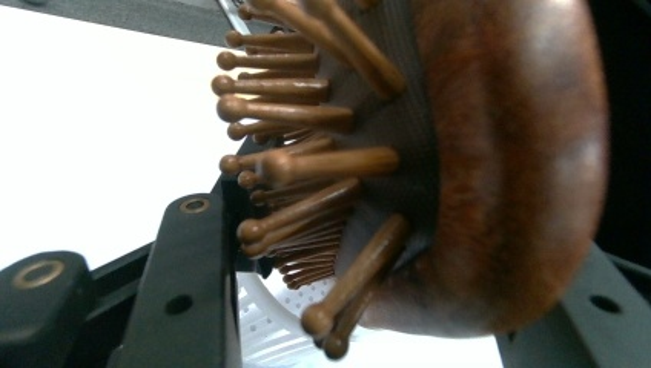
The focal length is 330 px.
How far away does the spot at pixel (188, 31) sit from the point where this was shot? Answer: 1324 mm.
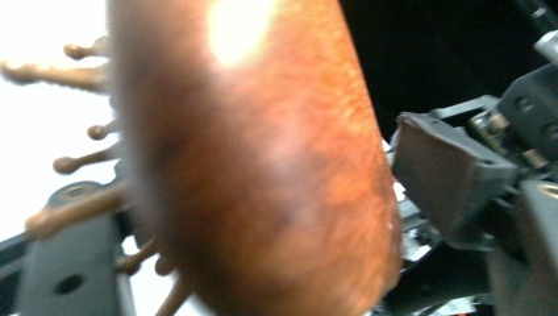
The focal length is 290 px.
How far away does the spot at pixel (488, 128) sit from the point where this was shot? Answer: 175 mm.
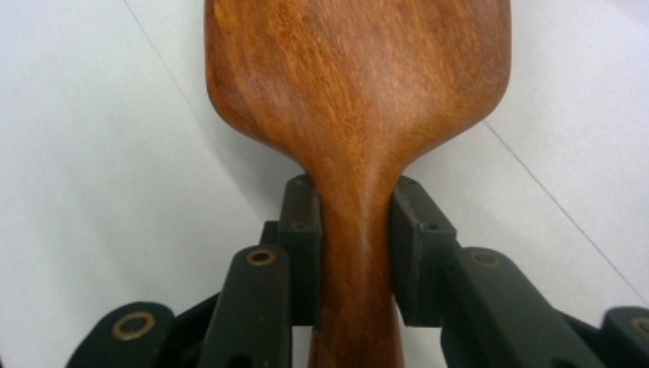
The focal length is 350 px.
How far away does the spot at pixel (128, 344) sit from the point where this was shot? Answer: 52 mm.
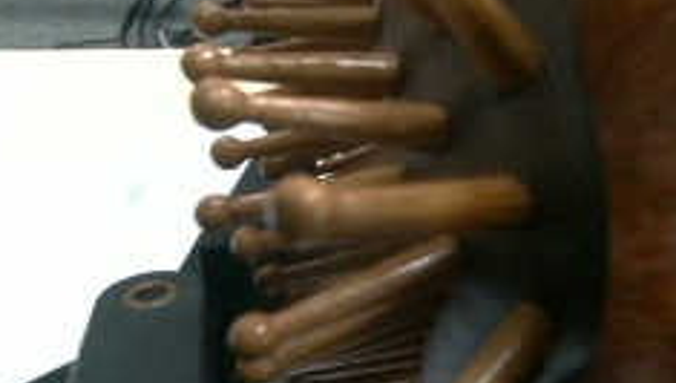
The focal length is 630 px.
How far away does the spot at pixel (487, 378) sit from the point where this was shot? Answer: 60 mm.
